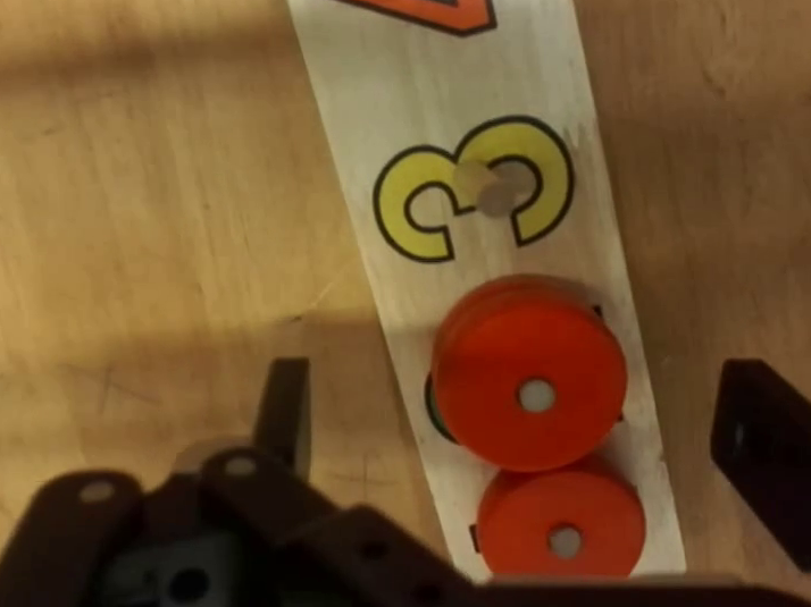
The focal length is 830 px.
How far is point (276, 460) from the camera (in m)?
0.119
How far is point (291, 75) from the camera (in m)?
0.176
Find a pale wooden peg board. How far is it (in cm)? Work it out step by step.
Position in the image: (410, 82)
Opposite edges: (359, 239), (608, 189)
Span in pixels = sqrt((608 - 359)^2 + (239 - 189)^2) = 254 px
Real span: about 5.6 cm
Distance from the camera = focal length * real span / span in pixels = 830 * 5.6 / 254 = 18.3 cm
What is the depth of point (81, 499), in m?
0.106
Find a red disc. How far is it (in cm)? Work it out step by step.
Position in the image: (562, 519)
Opposite edges: (477, 519), (644, 519)
Span in pixels = 644 - 477 = 167 px
Real span: about 3.6 cm
Distance from the camera = focal length * real span / span in pixels = 830 * 3.6 / 167 = 17.9 cm
